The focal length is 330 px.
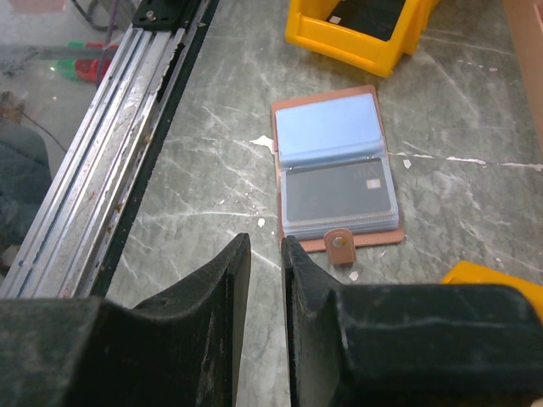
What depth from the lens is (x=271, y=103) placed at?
0.356 meters

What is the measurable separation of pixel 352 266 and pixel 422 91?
0.185m

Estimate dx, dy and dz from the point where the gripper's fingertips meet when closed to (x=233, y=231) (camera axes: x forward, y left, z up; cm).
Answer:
(16.1, 3.8, -1.1)

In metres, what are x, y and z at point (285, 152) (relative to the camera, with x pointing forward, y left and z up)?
(0.315, -0.007, 0.046)

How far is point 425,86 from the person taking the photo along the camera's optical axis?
324 millimetres

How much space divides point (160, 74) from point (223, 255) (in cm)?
36.3

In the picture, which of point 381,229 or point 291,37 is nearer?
point 381,229

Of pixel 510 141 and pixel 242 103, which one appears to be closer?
pixel 510 141

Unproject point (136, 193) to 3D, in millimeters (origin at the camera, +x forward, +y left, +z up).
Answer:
(355, 151, 8)

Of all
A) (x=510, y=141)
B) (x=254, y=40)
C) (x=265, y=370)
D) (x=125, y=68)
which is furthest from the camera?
(x=125, y=68)

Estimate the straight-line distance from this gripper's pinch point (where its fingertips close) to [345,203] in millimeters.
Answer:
143

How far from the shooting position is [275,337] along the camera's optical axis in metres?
0.268

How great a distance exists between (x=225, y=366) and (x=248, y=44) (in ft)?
1.282

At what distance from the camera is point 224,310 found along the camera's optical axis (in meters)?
0.083

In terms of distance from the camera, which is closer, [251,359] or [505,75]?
[251,359]

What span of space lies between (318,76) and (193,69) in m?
0.155

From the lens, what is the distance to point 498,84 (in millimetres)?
308

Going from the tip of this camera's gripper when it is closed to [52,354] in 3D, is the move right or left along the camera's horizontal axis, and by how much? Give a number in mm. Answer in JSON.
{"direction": "left", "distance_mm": 18}

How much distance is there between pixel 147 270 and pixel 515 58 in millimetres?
404

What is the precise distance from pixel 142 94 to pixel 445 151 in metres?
0.343

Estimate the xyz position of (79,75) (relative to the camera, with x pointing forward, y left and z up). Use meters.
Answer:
(0.650, 0.391, 0.248)

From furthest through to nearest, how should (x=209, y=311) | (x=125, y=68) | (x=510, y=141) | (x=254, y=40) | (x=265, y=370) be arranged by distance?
1. (x=125, y=68)
2. (x=254, y=40)
3. (x=510, y=141)
4. (x=265, y=370)
5. (x=209, y=311)

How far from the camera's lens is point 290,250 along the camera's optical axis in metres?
0.120

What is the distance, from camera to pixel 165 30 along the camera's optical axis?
436 millimetres

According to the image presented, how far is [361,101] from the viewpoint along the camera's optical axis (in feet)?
1.046

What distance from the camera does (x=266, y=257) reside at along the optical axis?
0.968 feet

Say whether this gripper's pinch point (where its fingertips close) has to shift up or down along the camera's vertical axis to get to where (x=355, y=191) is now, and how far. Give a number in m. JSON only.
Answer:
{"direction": "up", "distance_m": 0.025}
